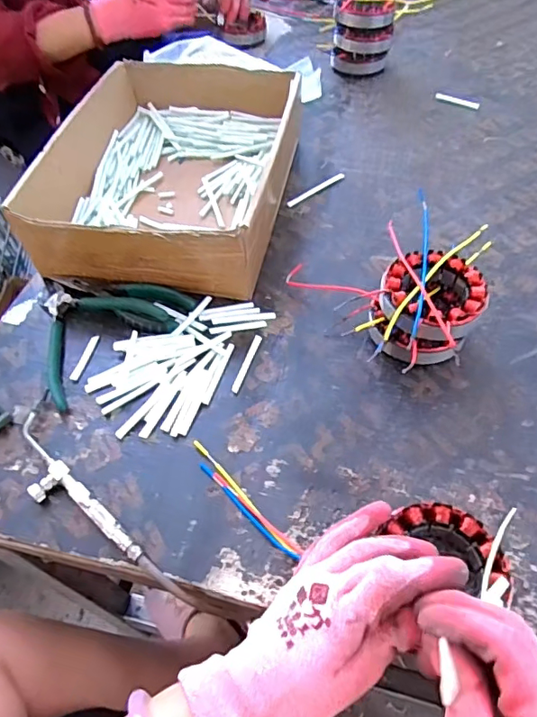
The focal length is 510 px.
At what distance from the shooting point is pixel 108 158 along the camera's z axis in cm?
62.3

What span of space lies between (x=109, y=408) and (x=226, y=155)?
37.7 cm

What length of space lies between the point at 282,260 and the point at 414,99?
37.9cm

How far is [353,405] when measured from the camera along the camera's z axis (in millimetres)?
442

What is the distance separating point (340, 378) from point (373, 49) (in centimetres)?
57.2

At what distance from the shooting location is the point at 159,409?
44.1 cm

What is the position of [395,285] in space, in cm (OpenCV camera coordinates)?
(10.8, -6.2, 43.8)

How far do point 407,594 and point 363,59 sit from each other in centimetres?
76.0

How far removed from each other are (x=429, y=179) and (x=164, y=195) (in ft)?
1.06

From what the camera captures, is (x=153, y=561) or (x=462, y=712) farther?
(x=153, y=561)

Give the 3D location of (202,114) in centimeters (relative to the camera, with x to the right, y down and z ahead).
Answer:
(-8.8, -32.2, 67.4)

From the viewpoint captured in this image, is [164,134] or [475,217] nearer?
[475,217]

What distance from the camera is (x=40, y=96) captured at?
0.82m

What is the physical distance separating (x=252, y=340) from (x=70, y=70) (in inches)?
24.41

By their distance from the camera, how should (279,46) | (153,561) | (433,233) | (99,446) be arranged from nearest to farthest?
(153,561) < (99,446) < (433,233) < (279,46)

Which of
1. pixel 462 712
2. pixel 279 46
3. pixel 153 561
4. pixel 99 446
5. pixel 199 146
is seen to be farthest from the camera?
pixel 279 46

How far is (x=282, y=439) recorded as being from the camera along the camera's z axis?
0.43 m

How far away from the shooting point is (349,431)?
0.43 meters

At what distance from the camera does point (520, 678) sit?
23.8 cm

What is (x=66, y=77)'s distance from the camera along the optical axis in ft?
2.67

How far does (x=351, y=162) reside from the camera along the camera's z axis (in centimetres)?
65.6

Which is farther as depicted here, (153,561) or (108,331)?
(108,331)

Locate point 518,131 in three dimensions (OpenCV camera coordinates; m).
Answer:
(0.330, -0.300, 0.676)
